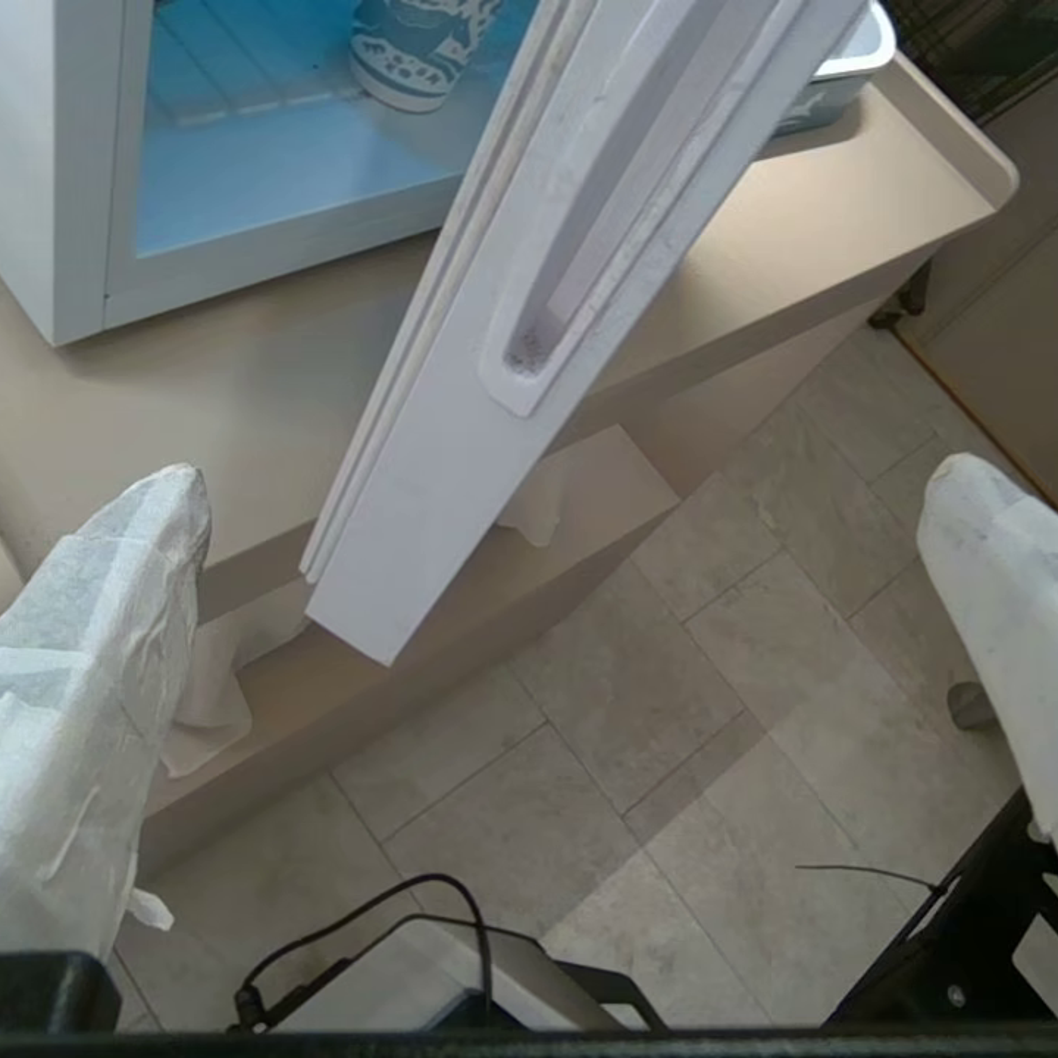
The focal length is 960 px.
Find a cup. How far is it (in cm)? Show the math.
Position in the image: (426, 60)
Edges: (350, 56), (470, 56)
Size in pixels = 470 - 350 = 120 px
Real size ≈ 5.8 cm
Distance = focal length × real size / size in pixels = 960 × 5.8 / 120 = 46.4 cm
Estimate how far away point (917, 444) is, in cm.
218.0
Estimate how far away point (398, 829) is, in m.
1.347
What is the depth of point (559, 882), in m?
1.407
